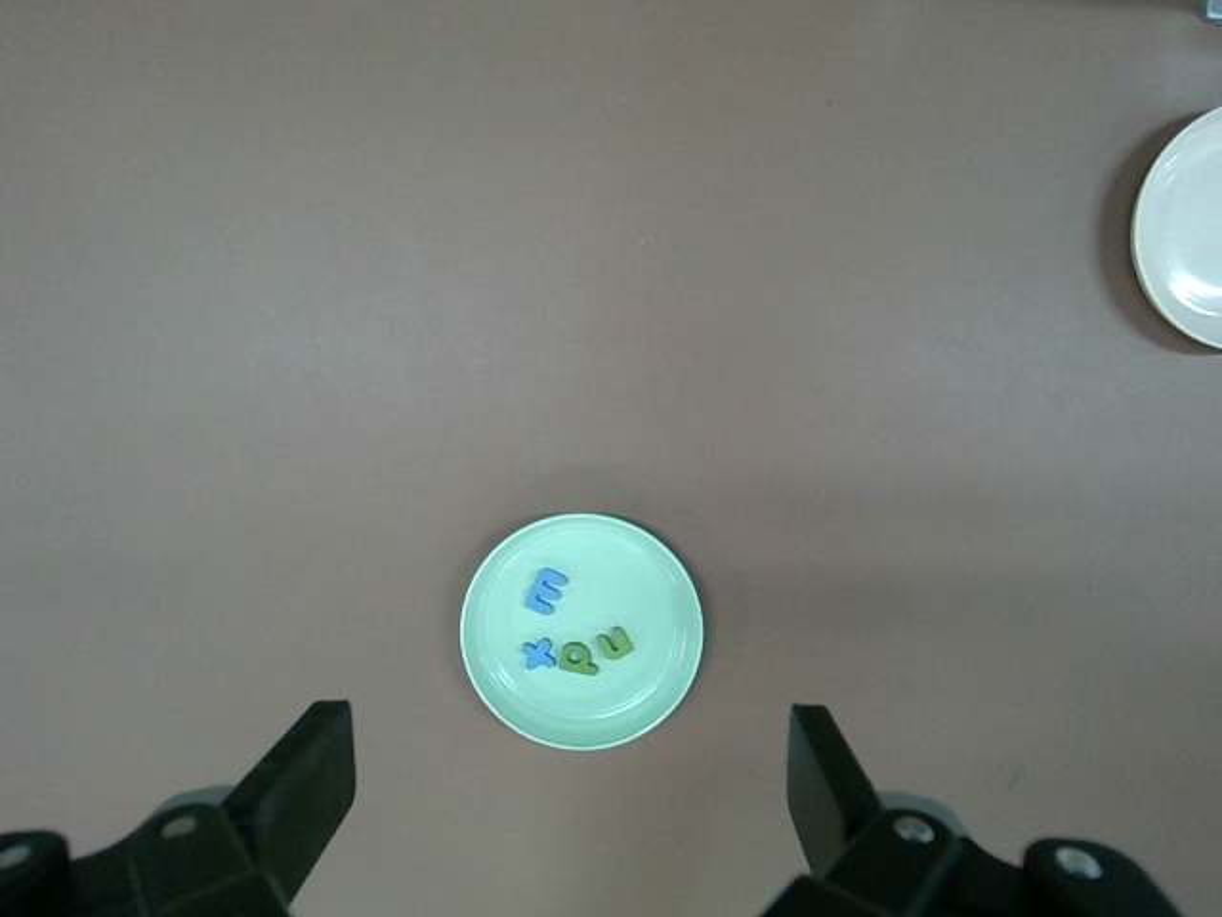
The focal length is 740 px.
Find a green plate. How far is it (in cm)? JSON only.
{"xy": [583, 625], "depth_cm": 62.8}
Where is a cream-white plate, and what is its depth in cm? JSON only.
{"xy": [1177, 214], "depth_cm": 59.6}
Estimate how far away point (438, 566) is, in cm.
62.7
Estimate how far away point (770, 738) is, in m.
0.642
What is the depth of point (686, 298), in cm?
61.0
